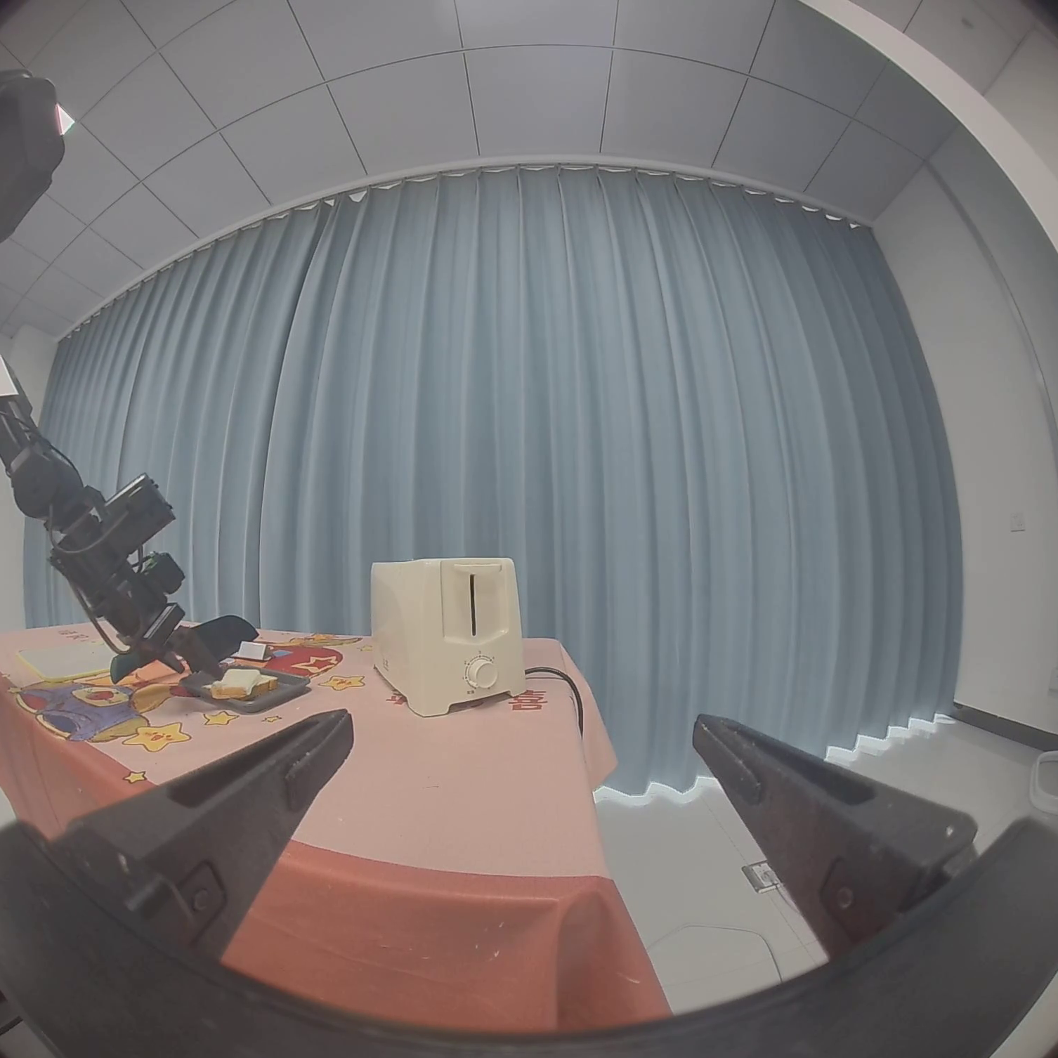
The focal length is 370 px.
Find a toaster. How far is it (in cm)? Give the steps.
Location: (444, 616)
Edges: (441, 558), (452, 706)
Span in pixels = sqrt((452 - 441)^2 + (706 - 558)^2) = 148 px
Physical span ≈ 15.4 cm
Depth = focal length * physical span / span in pixels = 370 * 15.4 / 148 = 38.5 cm
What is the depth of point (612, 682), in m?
1.219
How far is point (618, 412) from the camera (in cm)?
126.5
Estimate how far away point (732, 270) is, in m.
1.282
